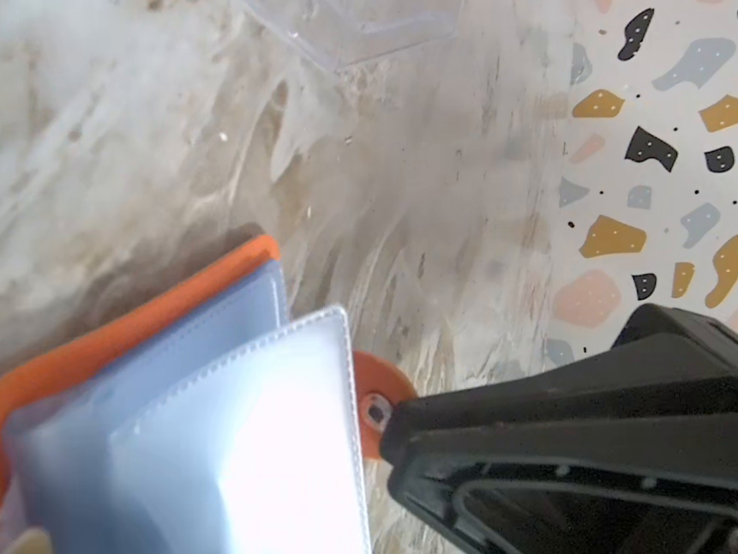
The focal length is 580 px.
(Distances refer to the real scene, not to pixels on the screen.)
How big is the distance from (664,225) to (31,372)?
2.157ft

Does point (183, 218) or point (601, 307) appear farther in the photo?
point (601, 307)

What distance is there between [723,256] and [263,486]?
0.630 metres

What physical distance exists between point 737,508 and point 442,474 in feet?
0.173

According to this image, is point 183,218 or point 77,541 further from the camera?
point 183,218

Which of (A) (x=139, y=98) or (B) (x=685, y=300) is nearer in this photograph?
(A) (x=139, y=98)

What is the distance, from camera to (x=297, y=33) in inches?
5.31

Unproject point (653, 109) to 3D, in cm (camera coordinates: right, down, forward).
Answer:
(25.3, -14.7, 62.8)

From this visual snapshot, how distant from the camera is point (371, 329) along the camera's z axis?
0.200 meters

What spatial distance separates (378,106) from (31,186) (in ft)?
0.420

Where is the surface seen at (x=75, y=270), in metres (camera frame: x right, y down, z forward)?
(-0.046, -0.001, 0.081)

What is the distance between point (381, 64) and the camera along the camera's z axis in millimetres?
184

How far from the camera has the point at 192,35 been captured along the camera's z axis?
0.333 ft

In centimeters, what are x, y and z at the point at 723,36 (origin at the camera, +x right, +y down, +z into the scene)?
(29.6, -19.8, 60.3)

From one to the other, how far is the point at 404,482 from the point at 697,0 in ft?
1.988

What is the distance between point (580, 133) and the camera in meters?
0.649

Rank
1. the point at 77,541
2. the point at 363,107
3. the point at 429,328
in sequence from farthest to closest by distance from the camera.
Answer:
the point at 429,328 > the point at 363,107 > the point at 77,541

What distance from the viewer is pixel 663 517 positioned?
14.6 cm

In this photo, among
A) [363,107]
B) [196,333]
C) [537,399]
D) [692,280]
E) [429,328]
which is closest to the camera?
[196,333]

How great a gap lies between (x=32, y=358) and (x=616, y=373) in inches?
5.30

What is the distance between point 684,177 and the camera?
63.4cm

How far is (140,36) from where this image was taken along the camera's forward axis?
8.9 cm

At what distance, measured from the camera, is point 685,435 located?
137 mm
